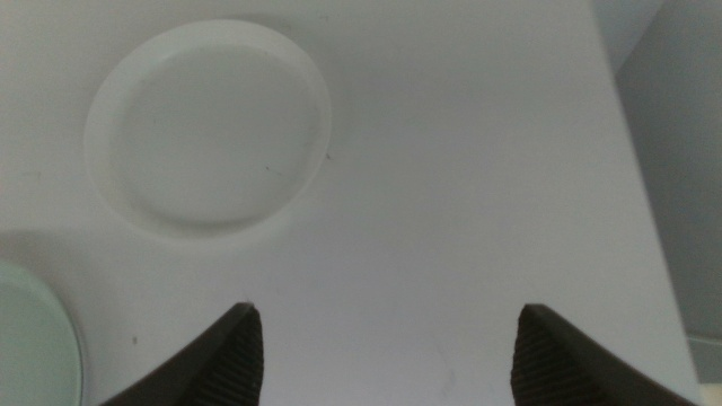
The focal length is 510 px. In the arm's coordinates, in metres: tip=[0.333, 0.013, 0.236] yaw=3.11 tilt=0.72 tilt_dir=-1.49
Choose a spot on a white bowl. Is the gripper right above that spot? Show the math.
White bowl: pixel (209, 126)
Where the gripper would land: (405, 376)
Offset right in the image ≈ -0.152 m
Offset up in the image ≈ 0.186 m
Image right, in the arm's axes = (cos(yaw), sin(yaw)) = (cos(3.11), sin(3.11)) = (-1.000, 0.032)
Image up, in the arm's axes = (-sin(yaw), cos(yaw)) = (-0.032, -1.000)
Move = offset right × image right + offset up × image up = -0.152 × (-1.000, 0.032) + 0.186 × (-0.032, -1.000) = (0.146, -0.191) m
Goal = tip + move = (0.333, 0.013) + (0.146, -0.191) = (0.479, -0.178) m
Length of the move = √(0.146² + (-0.191)²) = 0.240 m
Lined up (within 0.02 m)? 0.240 ≥ 0.02, so no
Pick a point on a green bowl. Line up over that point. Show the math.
Green bowl: pixel (34, 338)
Where the gripper would land: (405, 376)
Offset right in the image ≈ -0.262 m
Offset up in the image ≈ 0.023 m
Image right, in the arm's axes = (cos(yaw), sin(yaw)) = (cos(3.11), sin(3.11)) = (-1.000, 0.032)
Image up, in the arm's axes = (-sin(yaw), cos(yaw)) = (-0.032, -1.000)
Move = offset right × image right + offset up × image up = -0.262 × (-1.000, 0.032) + 0.023 × (-0.032, -1.000) = (0.261, -0.031) m
Goal = tip + move = (0.333, 0.013) + (0.261, -0.031) = (0.594, -0.018) m
Length of the move = √(0.261² + (-0.031)²) = 0.263 m
Lined up before moving (within 0.02 m)? 0.263 ≥ 0.02, so no
